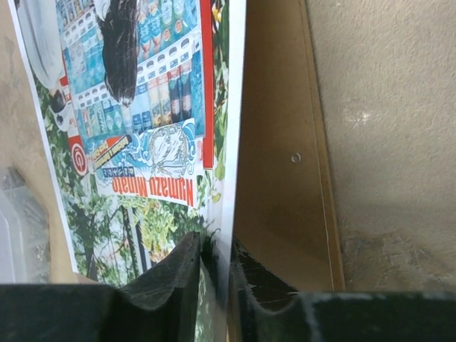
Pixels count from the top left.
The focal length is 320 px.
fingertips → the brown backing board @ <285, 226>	35 millimeters
